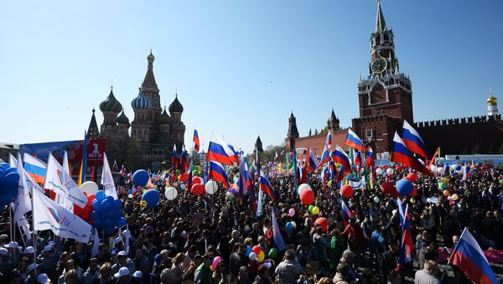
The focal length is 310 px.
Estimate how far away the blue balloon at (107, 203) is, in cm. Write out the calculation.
Opposite edges: (107, 196), (107, 211)
True size: about 33.2 cm
Size in pixels = 211 - 196 = 15 px
Depth = focal length * true size / size in pixels = 310 * 33.2 / 15 = 686.1 cm
